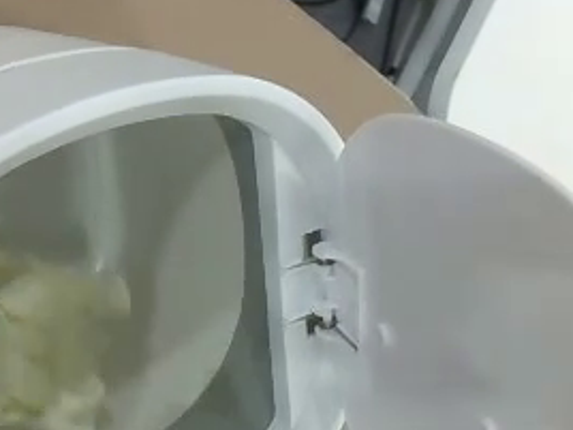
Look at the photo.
Which lies at the greater depth: the spot at (281, 185) or the spot at (552, 285)? the spot at (281, 185)
Which is farther away in this picture, the spot at (122, 39) or the spot at (353, 324)? the spot at (122, 39)
Which one's further back, the spot at (240, 255) or the spot at (272, 88)? the spot at (240, 255)
distance from camera to the spot at (400, 174)? roughly 0.156 m
